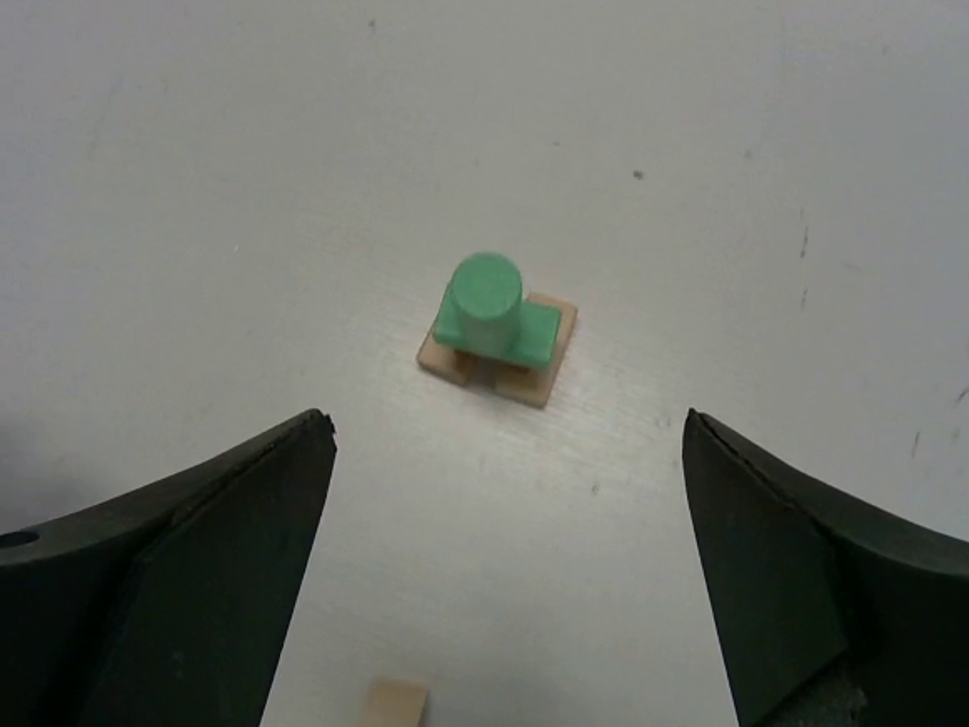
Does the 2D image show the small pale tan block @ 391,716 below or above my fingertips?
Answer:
Below.
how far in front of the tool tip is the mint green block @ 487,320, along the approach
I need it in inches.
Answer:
4
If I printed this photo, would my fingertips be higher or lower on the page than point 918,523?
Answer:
Higher.
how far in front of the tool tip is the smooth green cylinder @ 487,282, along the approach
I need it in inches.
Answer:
4
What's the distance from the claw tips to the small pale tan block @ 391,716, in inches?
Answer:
9
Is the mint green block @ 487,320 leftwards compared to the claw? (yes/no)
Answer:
Yes.
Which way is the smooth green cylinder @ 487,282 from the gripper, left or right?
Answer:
left
